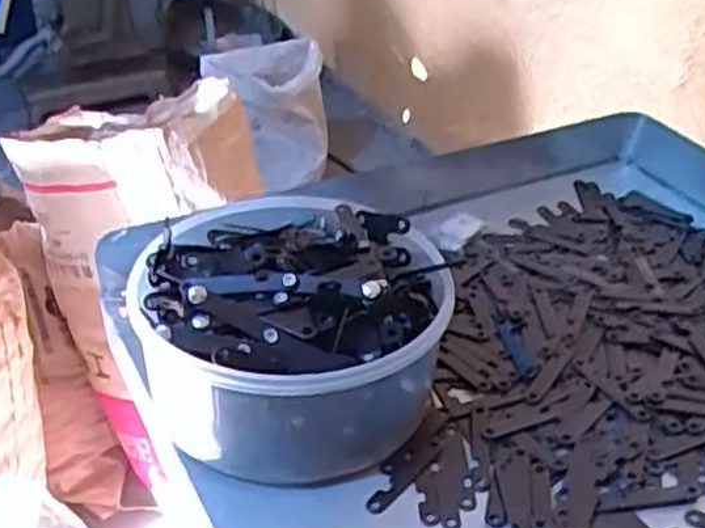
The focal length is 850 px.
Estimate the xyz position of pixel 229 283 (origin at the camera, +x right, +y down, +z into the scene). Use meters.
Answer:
(-0.054, 0.009, 0.378)

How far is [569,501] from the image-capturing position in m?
0.374

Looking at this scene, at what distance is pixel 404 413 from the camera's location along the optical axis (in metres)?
0.397

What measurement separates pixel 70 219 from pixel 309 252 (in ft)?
3.104

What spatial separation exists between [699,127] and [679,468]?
134.2cm

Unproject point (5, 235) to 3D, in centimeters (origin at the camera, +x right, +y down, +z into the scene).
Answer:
(-56.7, -4.7, 139.6)

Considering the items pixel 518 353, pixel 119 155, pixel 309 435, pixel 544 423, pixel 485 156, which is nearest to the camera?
pixel 309 435

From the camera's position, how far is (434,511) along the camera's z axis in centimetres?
37.3

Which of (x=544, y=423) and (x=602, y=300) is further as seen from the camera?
(x=602, y=300)

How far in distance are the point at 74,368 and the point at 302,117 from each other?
1.111 m

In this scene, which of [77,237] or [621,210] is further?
[77,237]

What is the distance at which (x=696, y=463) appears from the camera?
0.395m

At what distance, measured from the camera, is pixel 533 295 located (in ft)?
1.644

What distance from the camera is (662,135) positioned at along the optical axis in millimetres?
647

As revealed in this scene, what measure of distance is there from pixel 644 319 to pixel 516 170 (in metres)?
0.174

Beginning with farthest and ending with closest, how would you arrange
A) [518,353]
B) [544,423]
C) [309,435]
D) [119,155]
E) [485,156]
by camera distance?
[119,155]
[485,156]
[518,353]
[544,423]
[309,435]

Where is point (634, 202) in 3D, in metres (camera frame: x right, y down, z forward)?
(0.198, -0.043, 0.602)

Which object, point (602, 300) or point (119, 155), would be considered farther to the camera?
point (119, 155)

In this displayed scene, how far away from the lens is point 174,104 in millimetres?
1445

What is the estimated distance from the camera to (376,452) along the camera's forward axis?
0.393m

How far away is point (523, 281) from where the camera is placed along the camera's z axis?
1.693 ft

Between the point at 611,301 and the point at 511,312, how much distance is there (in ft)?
0.203

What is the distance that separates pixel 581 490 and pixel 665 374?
97mm
